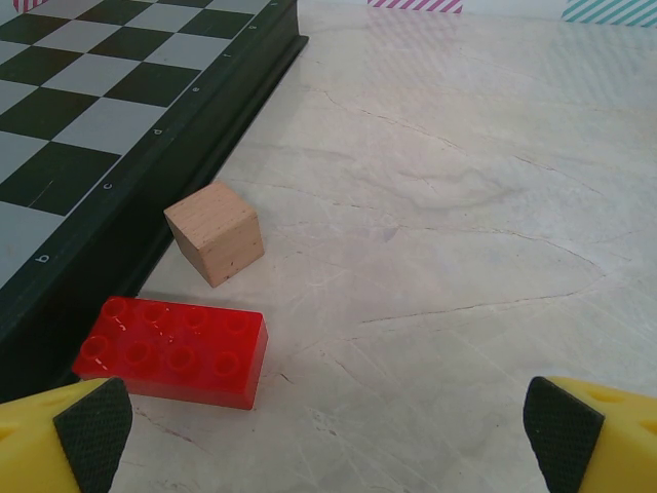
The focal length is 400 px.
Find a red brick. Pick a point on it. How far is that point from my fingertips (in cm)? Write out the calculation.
Where the fingertips would meet: at (326, 400), depth ≈ 9.3 cm
Red brick: at (176, 352), depth ≈ 14.5 cm
Ahead = object depth - fingertip depth = 14.5 - 9.3 = 5.2 cm
Right of the fingertips ≈ -5.4 cm
Down from the fingertips ≈ 0.3 cm
Straight-line distance = sqrt(ahead^2 + right^2 + down^2) = sqrt(5.2^2 + (-5.4)^2 + 0.3^2) = 7.5 cm
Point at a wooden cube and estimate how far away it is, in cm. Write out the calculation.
Location: (214, 232)
Edge pixels: (195, 192), (240, 269)
Size in pixels = sqrt((240 - 195)^2 + (269 - 192)^2) = 89 px
True size ≈ 4.0 cm
Distance from the camera = focal length * true size / size in pixels = 400 * 4.0 / 89 = 18.0 cm
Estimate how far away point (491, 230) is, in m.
0.20
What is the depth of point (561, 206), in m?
0.21
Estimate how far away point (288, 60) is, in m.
0.31
